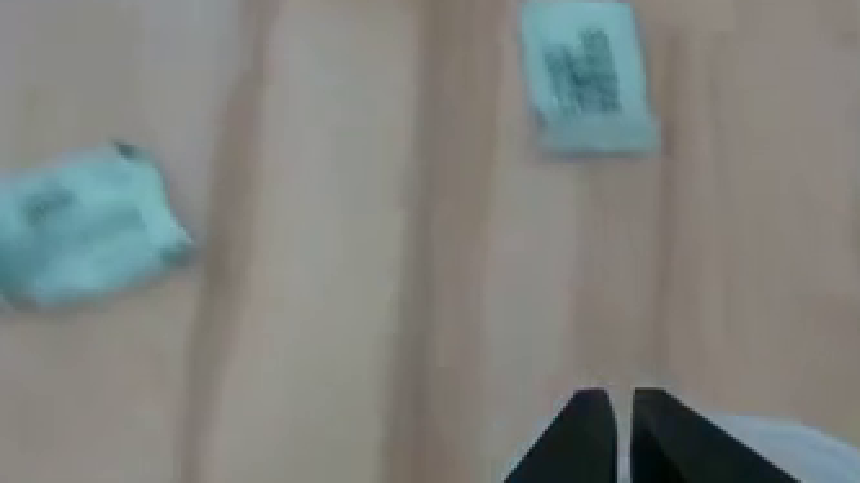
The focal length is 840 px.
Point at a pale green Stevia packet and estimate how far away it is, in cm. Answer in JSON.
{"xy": [579, 40], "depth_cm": 23.4}
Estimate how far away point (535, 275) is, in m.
0.220
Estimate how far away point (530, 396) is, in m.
0.213
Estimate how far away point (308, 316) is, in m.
0.204
